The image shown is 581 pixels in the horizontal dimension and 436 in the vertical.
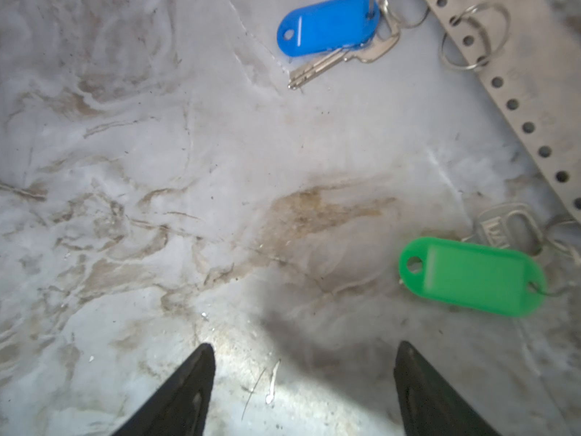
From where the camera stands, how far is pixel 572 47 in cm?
8.6

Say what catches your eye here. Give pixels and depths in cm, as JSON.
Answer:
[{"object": "green-tagged key", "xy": [505, 226], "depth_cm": 8.9}, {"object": "green tag", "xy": [471, 275], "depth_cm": 8.8}, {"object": "blue-tagged key", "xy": [338, 60], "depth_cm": 11.3}]

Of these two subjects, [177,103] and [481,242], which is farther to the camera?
[177,103]

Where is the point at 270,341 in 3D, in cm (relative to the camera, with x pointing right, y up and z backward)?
(-0.9, -5.4, -11.5)

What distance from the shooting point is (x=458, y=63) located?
0.098m

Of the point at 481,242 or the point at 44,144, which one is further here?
the point at 44,144

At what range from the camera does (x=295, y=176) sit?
117 millimetres

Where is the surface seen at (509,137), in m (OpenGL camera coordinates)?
(0.086, 0.030, -0.090)

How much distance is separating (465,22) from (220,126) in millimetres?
120

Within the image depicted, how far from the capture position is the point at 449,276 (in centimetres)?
9.0

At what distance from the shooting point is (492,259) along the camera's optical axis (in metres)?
0.086

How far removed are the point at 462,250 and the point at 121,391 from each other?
183 mm

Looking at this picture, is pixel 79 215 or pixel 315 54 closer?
pixel 315 54

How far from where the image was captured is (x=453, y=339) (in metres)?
0.093

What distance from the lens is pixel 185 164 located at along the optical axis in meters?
0.136

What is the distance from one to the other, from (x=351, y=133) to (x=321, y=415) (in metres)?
0.117

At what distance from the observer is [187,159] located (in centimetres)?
13.6
